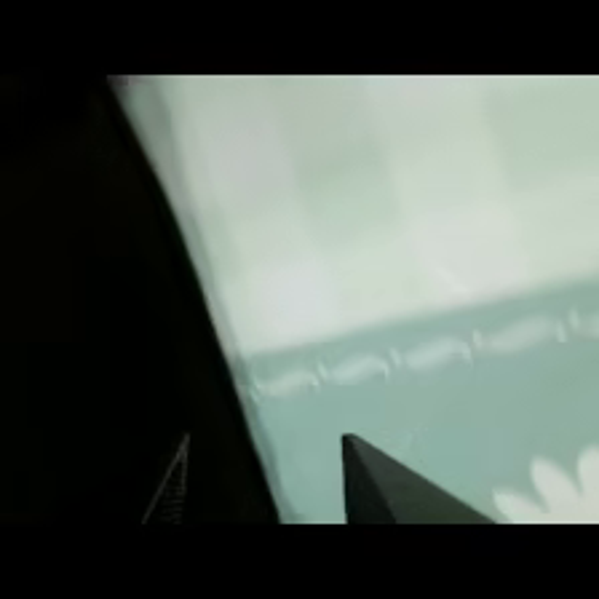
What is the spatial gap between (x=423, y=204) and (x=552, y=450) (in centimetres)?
11.4

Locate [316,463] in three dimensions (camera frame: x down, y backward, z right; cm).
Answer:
(6.6, -30.8, 2.9)

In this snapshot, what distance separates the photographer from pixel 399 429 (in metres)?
0.282

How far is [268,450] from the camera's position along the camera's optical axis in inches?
12.61

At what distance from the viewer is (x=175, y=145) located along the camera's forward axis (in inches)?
11.77

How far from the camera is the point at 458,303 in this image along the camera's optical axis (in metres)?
0.255

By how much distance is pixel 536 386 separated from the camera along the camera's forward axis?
249 millimetres

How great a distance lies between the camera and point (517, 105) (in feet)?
0.745

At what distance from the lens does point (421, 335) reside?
26.5 cm

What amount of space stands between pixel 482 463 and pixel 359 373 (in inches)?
2.60

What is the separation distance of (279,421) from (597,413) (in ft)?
0.466

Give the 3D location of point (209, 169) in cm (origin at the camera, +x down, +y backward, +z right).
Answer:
(-7.8, -29.3, -2.4)

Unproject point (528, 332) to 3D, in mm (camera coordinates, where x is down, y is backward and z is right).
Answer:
(0, -244, 107)

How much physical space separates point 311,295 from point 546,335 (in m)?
0.101

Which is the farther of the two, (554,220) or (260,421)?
(260,421)

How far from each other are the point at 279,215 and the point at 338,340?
0.064m

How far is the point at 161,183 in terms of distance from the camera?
299 millimetres

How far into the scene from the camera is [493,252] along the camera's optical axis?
24.4cm

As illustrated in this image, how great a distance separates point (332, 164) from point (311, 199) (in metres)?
0.018
